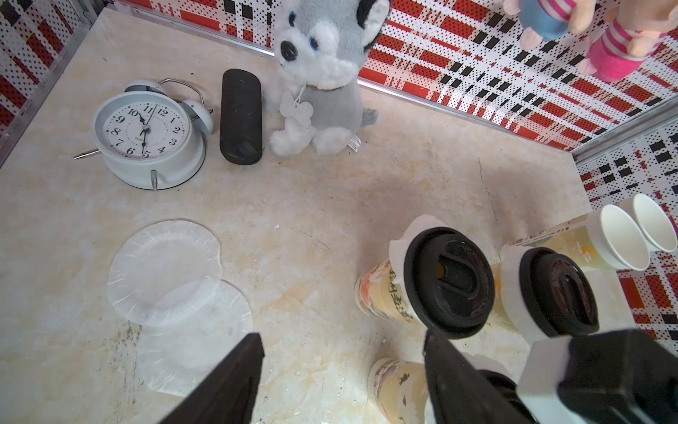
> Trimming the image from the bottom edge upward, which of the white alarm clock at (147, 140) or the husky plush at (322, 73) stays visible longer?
the husky plush
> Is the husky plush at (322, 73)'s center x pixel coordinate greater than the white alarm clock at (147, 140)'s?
yes
